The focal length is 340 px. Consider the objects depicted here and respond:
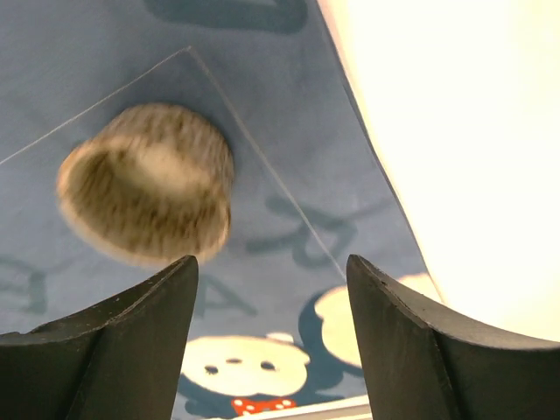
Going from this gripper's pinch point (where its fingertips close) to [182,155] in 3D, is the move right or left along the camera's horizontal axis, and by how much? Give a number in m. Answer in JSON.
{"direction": "left", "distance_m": 0.032}

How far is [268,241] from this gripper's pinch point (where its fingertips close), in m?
0.057

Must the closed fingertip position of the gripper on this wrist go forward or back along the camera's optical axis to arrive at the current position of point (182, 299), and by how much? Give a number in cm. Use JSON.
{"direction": "back", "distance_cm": 2.6}

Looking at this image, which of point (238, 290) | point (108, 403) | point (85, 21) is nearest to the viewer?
point (108, 403)

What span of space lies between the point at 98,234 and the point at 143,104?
0.206ft

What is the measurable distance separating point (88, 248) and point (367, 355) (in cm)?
18.5

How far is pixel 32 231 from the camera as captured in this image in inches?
8.22

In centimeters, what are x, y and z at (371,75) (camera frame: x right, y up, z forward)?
(3.8, 5.7, 14.0)

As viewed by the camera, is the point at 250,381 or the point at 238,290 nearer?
the point at 238,290

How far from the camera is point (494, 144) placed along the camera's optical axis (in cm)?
15.9

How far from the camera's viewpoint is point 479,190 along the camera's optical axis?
17.7 centimetres

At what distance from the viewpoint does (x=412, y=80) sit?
141 mm

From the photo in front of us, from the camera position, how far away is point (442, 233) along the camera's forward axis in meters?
0.198

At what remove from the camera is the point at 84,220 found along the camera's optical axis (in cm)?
15.1

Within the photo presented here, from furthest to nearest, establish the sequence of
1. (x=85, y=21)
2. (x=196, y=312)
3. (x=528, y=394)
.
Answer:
(x=196, y=312) > (x=85, y=21) > (x=528, y=394)

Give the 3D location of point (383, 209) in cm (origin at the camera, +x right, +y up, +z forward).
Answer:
(5.7, 0.2, 18.7)

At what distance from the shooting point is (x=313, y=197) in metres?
0.183

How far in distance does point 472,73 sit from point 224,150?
4.30 inches

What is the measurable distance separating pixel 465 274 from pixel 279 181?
14.1 centimetres

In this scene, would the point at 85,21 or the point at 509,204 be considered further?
the point at 509,204

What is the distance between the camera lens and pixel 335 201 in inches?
7.25

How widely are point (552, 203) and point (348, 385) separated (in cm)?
25.1

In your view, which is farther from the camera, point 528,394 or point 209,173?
point 209,173

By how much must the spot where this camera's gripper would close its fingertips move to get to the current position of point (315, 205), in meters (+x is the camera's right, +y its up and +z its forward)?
(0.023, 0.024, 0.037)

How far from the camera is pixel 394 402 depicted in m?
0.090

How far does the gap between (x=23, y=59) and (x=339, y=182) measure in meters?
0.149

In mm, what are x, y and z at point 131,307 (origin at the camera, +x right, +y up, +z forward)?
(-38, -24, 88)
